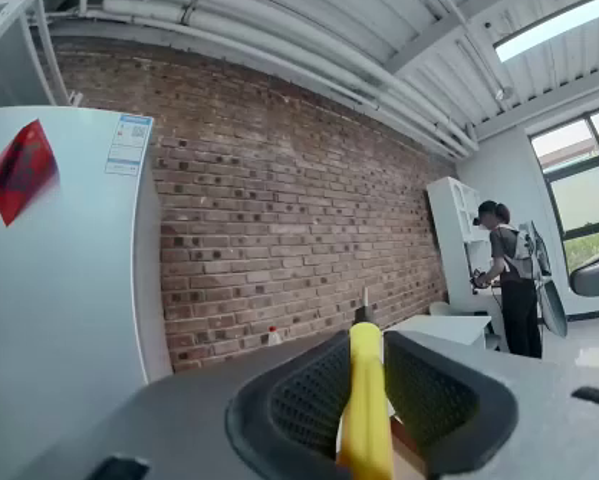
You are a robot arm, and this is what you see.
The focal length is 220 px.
Which one is farther, camera-wise: the surface at 489,128 or the surface at 346,266?
surface at 489,128
The surface at 326,187 from the surface at 200,157, distance (centimeters)? Just the number.
75
I'd like the distance from the camera to the surface at 331,299. In centimeters, please. Just the number.
123
